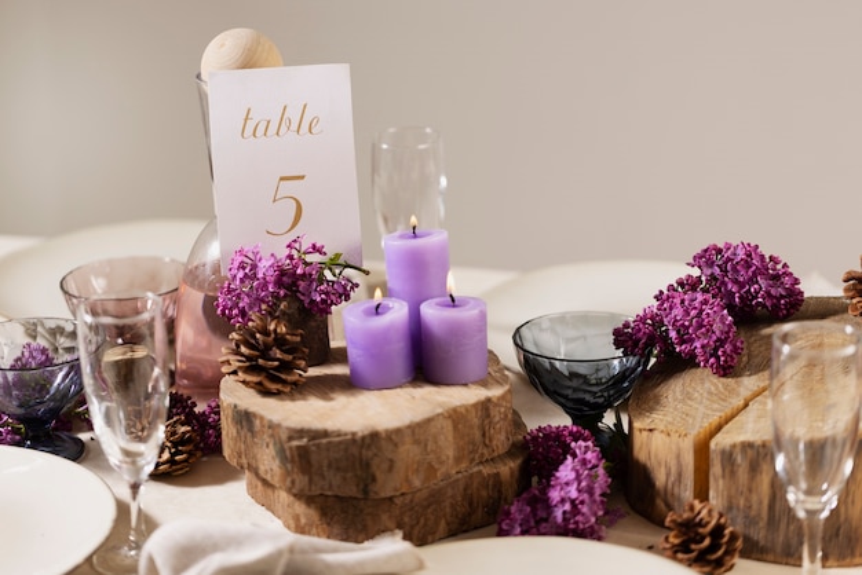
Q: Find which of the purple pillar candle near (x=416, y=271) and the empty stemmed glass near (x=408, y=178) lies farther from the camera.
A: the empty stemmed glass
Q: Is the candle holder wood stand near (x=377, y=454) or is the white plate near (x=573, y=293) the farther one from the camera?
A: the white plate
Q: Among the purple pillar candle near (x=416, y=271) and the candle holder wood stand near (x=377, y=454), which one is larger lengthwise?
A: the candle holder wood stand
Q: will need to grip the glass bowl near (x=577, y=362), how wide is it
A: 0.09 metres
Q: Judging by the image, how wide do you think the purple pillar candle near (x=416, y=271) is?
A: 0.04 metres
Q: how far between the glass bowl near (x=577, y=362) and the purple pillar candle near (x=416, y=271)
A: 0.13 metres
